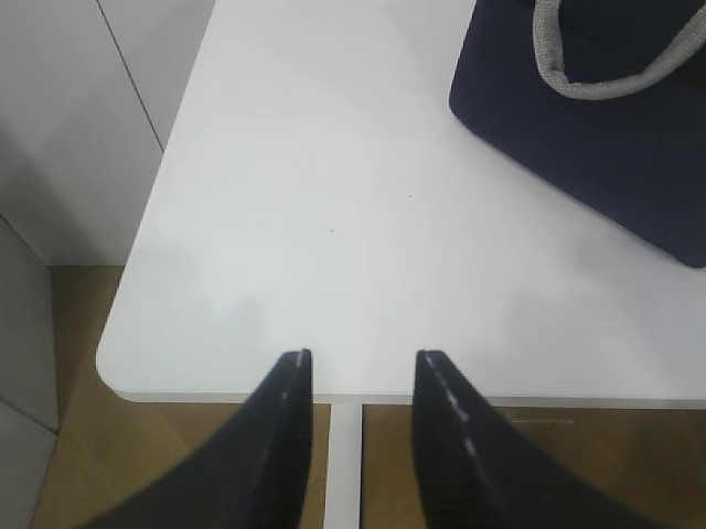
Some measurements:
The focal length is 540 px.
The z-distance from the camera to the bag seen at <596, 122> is 33 cm.
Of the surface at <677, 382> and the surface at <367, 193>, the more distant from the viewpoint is the surface at <367, 193>.
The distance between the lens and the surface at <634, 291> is 34 cm.
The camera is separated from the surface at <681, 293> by 34 cm.
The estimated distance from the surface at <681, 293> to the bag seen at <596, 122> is 12 cm.
